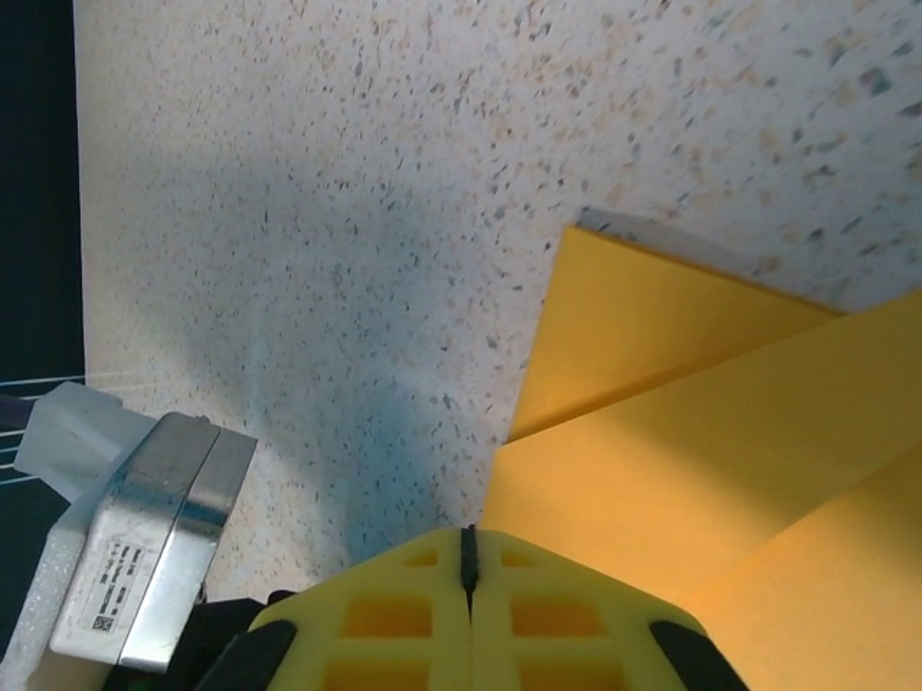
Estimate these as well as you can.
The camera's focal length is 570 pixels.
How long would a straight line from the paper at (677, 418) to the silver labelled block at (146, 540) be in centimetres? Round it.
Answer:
11 centimeters.
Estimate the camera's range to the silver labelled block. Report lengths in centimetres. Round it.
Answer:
11 centimeters.
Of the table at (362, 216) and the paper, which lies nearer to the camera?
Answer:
The paper.
